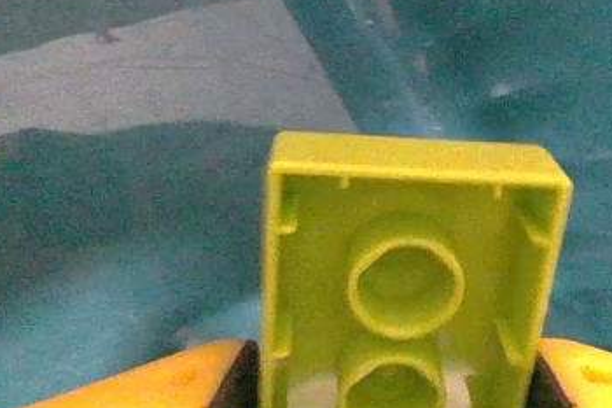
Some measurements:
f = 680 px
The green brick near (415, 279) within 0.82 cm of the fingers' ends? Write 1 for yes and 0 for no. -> 0
